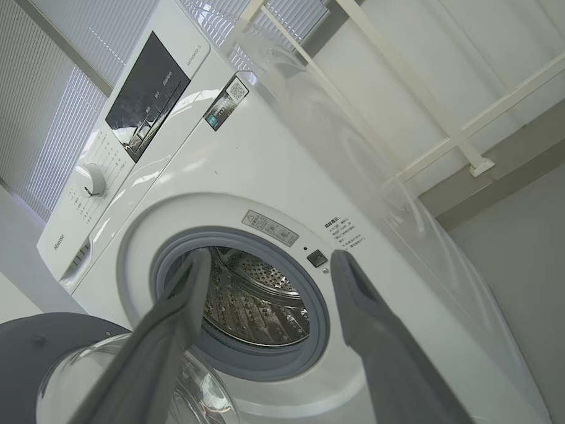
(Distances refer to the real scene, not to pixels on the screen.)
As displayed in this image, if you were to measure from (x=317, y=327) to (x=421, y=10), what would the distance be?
3.208 feet

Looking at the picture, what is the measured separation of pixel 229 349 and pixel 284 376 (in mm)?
130

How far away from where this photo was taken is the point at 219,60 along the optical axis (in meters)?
0.327

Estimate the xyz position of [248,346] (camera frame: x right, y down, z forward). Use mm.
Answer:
(-71, 275, 632)

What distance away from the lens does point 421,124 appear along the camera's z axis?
3.509 ft

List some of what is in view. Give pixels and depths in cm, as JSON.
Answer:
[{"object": "control panel", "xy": [143, 99], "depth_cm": 37.5}]

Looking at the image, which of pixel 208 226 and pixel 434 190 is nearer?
pixel 208 226

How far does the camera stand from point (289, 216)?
0.387 meters

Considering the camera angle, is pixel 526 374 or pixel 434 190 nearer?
pixel 526 374

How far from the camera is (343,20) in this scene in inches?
37.43

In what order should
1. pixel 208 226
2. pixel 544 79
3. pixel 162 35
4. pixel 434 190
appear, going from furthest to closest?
pixel 434 190 > pixel 544 79 > pixel 208 226 > pixel 162 35

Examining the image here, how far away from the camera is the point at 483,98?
1003 mm

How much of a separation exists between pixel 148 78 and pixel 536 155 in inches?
41.03

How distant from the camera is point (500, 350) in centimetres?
46.8

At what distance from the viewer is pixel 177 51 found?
33.5cm

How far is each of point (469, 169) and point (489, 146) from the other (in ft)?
0.372

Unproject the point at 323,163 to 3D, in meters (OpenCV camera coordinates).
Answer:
(0.047, -0.057, 0.365)

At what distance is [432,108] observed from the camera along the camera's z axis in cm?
101.2
